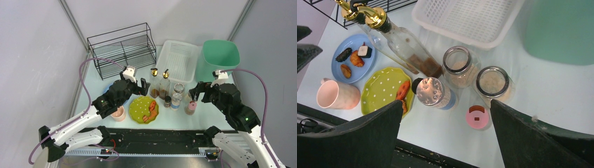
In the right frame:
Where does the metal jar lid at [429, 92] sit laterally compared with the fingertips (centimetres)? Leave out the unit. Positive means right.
-3.3
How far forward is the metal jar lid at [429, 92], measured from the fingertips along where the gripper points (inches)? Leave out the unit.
3.7
